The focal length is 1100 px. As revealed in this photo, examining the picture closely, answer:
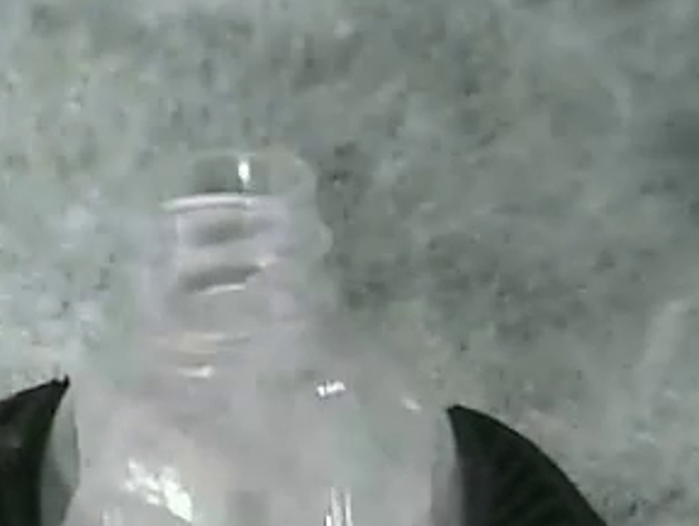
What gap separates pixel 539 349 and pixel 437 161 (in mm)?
26

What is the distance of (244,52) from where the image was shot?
114 mm

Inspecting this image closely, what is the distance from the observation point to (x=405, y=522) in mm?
117

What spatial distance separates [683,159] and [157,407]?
6.2 centimetres

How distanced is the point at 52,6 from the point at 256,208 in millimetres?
30

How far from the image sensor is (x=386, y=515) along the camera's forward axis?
0.116 metres

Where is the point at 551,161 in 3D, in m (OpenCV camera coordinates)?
(0.022, -0.011, 0.120)

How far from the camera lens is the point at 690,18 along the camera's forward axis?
0.114 meters

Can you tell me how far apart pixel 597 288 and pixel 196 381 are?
4.6 cm

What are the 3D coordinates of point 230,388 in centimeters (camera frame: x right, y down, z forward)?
(-1.3, 1.4, 11.8)

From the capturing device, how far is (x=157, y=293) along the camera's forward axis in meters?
0.119

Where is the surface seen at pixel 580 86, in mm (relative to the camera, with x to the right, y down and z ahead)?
(24, -18, 117)

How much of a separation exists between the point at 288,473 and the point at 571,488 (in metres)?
0.029

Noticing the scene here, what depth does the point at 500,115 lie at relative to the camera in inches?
4.64

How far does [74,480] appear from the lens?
0.383 feet

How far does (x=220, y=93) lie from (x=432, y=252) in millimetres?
30

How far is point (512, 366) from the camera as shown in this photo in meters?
0.131

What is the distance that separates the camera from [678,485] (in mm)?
139
